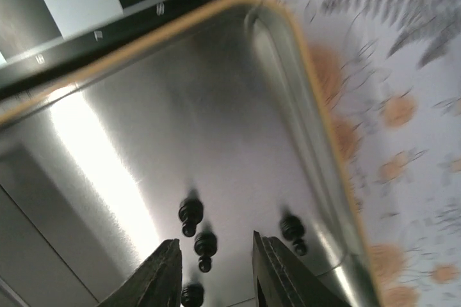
Q1. Looking at this picture, how long is the black pawn at (x=205, y=246) (inches)? No need to be exact. Format: JSON
A1. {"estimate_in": 1}

Q2. What's the camera depth reading for the black pawn at (x=205, y=246) (inches)? No need to be exact. Format: JSON
A2. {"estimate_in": 7}

